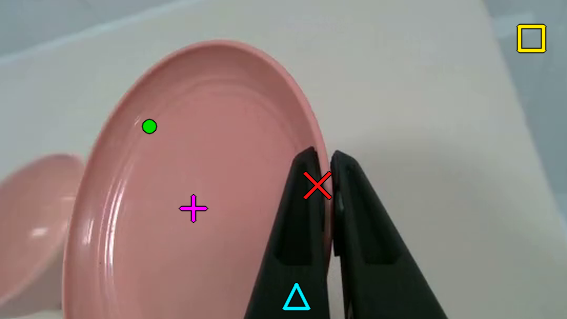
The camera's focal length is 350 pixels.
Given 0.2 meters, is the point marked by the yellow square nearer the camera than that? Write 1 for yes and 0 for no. 0
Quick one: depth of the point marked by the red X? The z-distance from the camera to the point marked by the red X is 0.103 meters.
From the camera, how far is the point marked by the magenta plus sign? The point marked by the magenta plus sign sits 0.166 meters from the camera.
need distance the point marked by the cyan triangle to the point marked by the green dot The 3D distance between the point marked by the cyan triangle and the point marked by the green dot comes to 0.145 meters.
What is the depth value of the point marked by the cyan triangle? The depth of the point marked by the cyan triangle is 0.069 meters.
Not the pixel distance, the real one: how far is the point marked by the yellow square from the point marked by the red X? The straight-line distance between the point marked by the yellow square and the point marked by the red X is 0.618 meters.
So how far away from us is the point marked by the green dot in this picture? In this image, the depth of the point marked by the green dot is roughly 0.186 meters.
